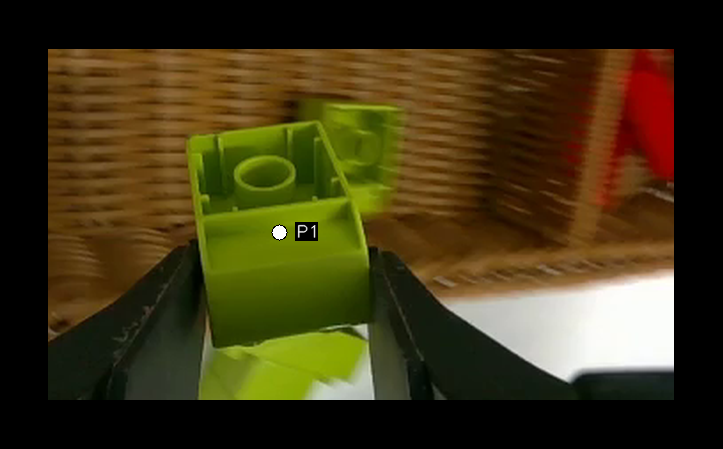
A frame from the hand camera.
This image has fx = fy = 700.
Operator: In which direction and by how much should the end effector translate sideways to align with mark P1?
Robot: Roughly 0.1cm left.
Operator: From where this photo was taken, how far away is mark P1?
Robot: I'd say 13.5cm.
